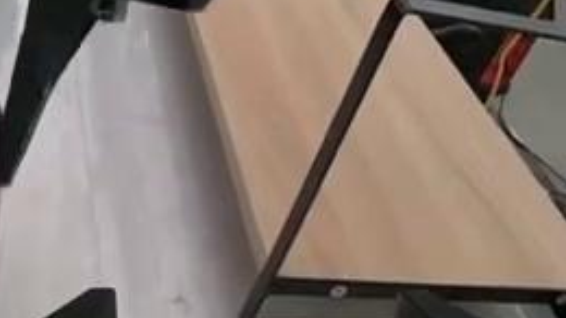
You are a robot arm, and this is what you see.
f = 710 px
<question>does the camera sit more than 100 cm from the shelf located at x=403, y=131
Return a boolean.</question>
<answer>false</answer>
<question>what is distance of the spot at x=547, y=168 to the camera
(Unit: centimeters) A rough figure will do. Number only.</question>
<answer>232</answer>
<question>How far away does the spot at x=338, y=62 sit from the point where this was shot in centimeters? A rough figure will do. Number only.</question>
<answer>49</answer>
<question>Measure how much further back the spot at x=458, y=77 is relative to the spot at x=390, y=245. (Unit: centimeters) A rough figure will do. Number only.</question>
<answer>18</answer>
